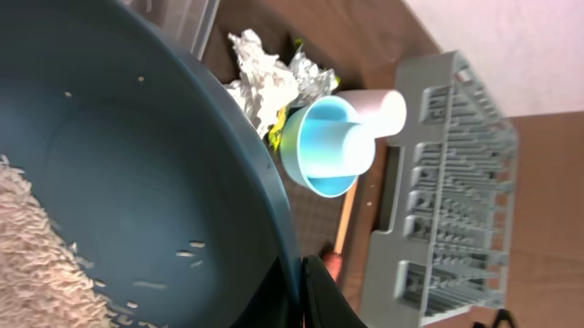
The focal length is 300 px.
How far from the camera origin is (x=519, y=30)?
57.2 centimetres

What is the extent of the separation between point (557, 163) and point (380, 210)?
27.03 inches

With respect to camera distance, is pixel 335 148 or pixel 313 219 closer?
pixel 335 148

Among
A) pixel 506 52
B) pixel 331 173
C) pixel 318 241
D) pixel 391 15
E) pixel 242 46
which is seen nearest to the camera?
pixel 242 46

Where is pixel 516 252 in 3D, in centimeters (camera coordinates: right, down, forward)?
(64.5, 25.6, 85.3)

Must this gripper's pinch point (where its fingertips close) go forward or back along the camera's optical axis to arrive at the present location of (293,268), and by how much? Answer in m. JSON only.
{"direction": "back", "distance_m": 0.024}

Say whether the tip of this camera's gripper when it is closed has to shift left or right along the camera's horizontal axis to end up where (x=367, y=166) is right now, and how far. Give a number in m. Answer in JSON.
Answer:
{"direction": "right", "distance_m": 0.083}

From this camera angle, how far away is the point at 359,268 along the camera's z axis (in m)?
0.485

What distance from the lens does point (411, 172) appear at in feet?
1.570

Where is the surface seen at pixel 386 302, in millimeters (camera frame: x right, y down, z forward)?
(142, 214, 456)

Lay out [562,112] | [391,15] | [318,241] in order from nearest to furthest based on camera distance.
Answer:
1. [318,241]
2. [391,15]
3. [562,112]

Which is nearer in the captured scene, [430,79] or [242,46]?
[242,46]

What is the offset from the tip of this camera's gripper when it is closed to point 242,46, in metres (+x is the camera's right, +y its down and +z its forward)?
(-0.047, -0.142, 0.176)

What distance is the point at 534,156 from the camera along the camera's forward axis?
0.878 metres

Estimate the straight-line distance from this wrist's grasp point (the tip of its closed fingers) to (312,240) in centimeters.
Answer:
31.4

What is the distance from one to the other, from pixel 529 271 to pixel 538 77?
52.8 centimetres

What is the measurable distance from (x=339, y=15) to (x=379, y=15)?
0.358ft

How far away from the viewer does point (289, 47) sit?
36.4 cm

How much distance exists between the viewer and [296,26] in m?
0.375

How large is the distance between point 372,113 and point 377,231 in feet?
0.723

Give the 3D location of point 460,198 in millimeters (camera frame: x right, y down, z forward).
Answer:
(387, 78, 686)

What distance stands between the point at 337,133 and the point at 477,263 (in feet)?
2.339

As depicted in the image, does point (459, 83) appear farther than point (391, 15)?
Yes

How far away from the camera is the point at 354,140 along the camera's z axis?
31.4 cm

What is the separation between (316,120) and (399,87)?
0.851ft

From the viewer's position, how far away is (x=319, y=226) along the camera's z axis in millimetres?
411

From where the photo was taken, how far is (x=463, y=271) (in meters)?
0.726
